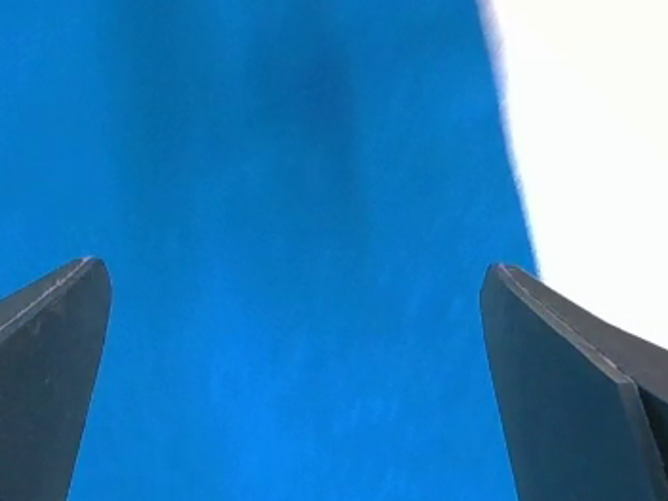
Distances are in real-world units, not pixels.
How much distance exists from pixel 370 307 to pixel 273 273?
3.4 centimetres

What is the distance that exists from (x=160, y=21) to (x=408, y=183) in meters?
0.095

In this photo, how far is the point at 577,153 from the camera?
0.239 meters

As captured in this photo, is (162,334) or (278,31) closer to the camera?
(278,31)

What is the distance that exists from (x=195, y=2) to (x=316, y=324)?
0.368 ft

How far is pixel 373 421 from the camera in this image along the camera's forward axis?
26.2cm

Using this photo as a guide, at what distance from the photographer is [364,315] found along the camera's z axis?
253mm

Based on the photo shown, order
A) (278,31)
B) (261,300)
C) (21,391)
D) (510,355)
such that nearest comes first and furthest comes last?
(21,391) < (510,355) < (278,31) < (261,300)

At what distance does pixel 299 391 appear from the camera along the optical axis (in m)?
0.259

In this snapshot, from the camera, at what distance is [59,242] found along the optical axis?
0.810 ft

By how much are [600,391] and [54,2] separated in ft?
0.673

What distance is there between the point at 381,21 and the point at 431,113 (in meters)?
0.033

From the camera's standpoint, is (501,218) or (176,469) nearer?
(501,218)

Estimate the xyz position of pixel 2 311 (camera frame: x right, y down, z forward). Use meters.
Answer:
(-0.050, 0.009, 0.112)

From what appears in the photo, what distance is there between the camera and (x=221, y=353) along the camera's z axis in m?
0.256

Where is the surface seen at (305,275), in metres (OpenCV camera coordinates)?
(-0.010, 0.008, 0.250)

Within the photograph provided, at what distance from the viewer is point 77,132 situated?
0.238 m

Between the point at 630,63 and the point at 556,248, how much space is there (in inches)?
2.47

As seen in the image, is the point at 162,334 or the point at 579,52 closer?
the point at 579,52

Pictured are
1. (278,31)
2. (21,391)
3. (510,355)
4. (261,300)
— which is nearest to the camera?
(21,391)

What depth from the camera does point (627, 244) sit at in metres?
0.246

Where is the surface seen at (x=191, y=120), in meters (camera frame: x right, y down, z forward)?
(-0.046, -0.042, 0.237)

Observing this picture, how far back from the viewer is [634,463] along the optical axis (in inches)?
3.38
